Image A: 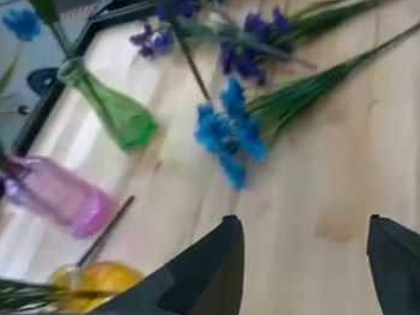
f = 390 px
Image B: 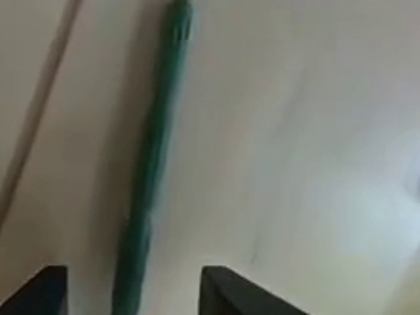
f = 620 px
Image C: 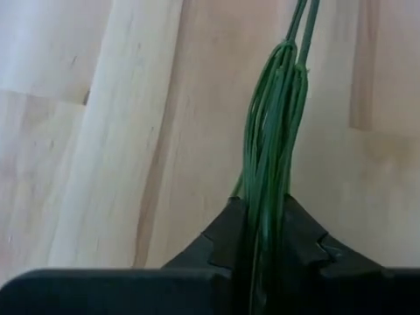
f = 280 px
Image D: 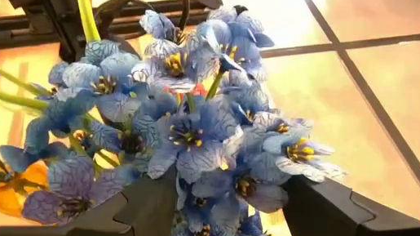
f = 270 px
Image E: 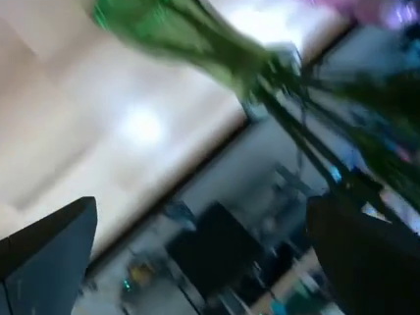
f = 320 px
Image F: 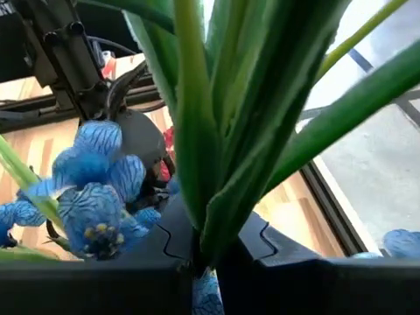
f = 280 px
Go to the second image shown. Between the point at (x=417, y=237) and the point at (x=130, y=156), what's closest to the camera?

The point at (x=130, y=156) is closer.

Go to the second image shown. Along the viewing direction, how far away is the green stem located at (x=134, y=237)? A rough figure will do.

Roughly 11 cm.

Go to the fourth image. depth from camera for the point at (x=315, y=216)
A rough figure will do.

The depth is 8 cm.

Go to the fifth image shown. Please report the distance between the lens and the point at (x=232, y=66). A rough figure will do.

Around 15 cm.

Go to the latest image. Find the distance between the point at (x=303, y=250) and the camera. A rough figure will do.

6 cm, roughly.

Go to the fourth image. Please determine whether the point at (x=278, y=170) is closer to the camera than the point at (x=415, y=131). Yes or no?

yes

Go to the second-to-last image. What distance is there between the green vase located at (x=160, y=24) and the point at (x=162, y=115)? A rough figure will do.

About 14 cm apart.

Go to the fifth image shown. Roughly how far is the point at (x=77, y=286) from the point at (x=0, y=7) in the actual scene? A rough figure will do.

16 cm

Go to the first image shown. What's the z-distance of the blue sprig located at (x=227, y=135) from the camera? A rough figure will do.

That's 43 cm.

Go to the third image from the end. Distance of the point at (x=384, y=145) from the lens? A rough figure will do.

Estimated at 147 cm.

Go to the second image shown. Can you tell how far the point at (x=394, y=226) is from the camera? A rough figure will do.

Roughly 14 cm from the viewpoint.

